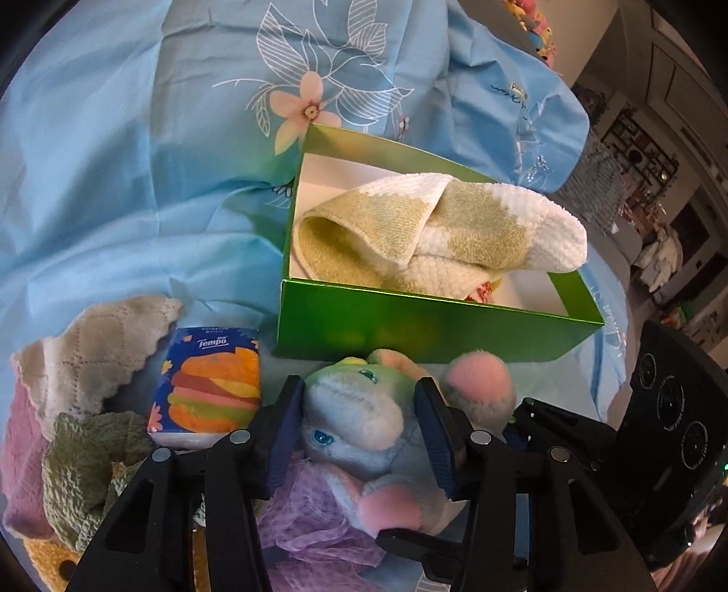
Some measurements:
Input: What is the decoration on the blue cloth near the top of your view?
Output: It has a pinkish flower with white outlined leaves.
Input: Next: the green box at x=409, y=328 or pixel x=286, y=428, which is closer to the camera?
Output: Pixel x=286, y=428
Input: Please estimate how far the blue sheet at x=136, y=191 lies from the tissue pack at x=209, y=387. I need it in centimeters.
Output: 19.2 cm
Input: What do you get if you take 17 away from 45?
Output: Taking 17 away from 45 leaves 28.
Input: How far into the scene is the blue sheet at x=136, y=191, counting from the camera? I need it in centimeters.
Output: 16.4 cm
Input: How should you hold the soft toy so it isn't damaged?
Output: Gently, around its body, without squeezing hard.
Input: Camera-to-tissue pack at x=209, y=387 range? I need it in centimeters.
Output: 10.8 cm
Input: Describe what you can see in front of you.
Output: My gripper is around a light blue-grey stuffed toy on a blue cloth, near an open green box with a towel in it, a Tempo pack and some bunched-up fabrics.
